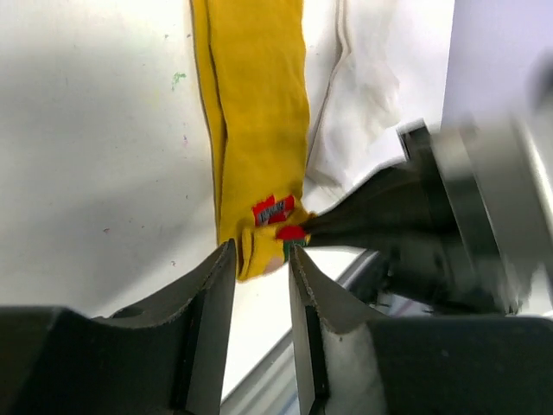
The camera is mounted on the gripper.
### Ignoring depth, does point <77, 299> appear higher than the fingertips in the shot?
no

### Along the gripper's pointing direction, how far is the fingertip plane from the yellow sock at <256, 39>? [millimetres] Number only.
111

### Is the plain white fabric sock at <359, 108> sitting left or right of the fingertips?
right

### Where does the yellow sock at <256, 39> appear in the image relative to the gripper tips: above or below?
above

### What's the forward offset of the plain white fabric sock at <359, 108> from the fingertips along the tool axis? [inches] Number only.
7.8

